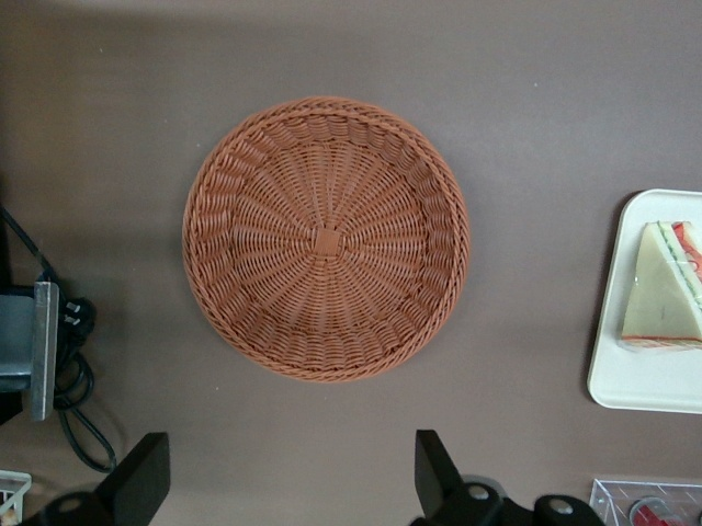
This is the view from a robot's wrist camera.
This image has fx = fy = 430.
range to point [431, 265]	46.3 centimetres
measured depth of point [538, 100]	45.6 centimetres
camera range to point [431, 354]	51.2 centimetres
